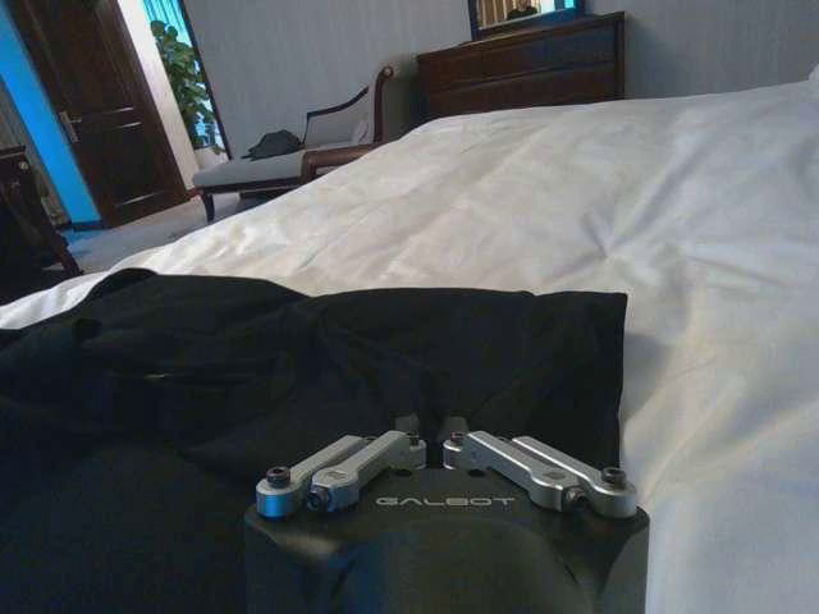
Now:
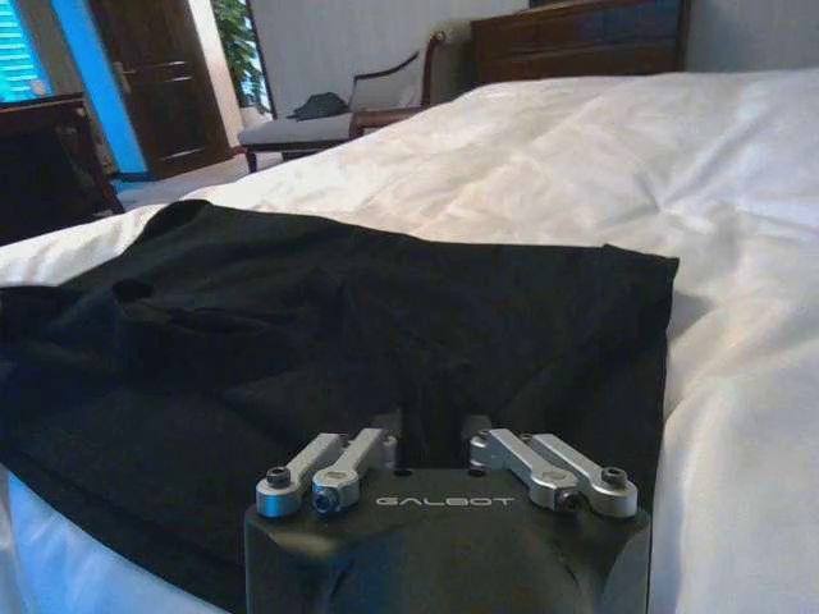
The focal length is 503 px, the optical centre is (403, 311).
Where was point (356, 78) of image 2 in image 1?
[309, 115]
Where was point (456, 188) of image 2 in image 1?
[399, 242]
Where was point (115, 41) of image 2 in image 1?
[60, 91]
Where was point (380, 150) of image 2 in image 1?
[324, 199]
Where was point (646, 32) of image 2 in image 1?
[586, 59]
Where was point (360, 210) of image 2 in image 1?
[298, 273]
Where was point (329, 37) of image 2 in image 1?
[279, 77]
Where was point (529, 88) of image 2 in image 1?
[475, 122]
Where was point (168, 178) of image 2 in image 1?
[122, 225]
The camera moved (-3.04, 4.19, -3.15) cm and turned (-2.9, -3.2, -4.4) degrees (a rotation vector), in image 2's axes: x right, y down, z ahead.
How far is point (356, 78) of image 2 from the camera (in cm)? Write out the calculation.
In image 1: (309, 115)
Lens distortion: small
With the camera's turn undone = (309, 115) rotated by (2.9, 3.2, 4.4) degrees = (353, 81)
Disparity in x = 353 - 356 = -3 px, too small to triangulate
Depth ~ 386.4 cm
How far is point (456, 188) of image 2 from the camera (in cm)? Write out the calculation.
In image 1: (399, 242)
Lens distortion: small
With the camera's turn undone = (399, 242) rotated by (2.9, 3.2, 4.4) degrees = (434, 217)
Disparity in y = 217 - 188 = 29 px
Pixels from centre = 217 - 311 = -94 px
Depth = (focal length * move down - pixels from centre * move ahead) / disparity = (503 * 4.19 - (-94) * (-3.15)) / 29 = (2107.57 - 296.1) / 29 = 1811.47 / 29 = 62.5 cm
